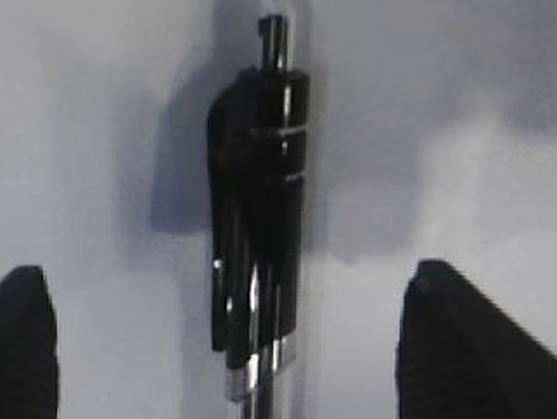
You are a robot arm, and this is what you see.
Relative to the claw's center line in the wrist camera, how far up or down is the pen located at (258, 116) (millimetres)? -> Up by 18 mm.
how far ahead along the gripper direction is the pen located at (258, 116)
In millimetres, please. -> 19 mm.
Exercise: find the lateral displacement from the fingertips to the pen located at (258, 116). In millimetres, please. -> Right by 6 mm.
